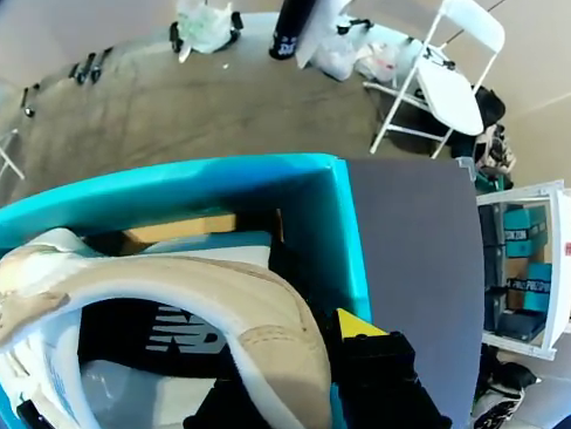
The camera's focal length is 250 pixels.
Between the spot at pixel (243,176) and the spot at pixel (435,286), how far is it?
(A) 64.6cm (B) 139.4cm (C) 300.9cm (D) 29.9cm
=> (D)
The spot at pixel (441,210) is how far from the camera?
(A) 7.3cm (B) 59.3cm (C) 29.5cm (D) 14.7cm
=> (C)
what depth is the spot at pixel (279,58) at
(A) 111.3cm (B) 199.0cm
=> (A)
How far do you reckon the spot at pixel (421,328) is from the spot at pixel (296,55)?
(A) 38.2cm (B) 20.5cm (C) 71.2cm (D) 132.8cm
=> (D)
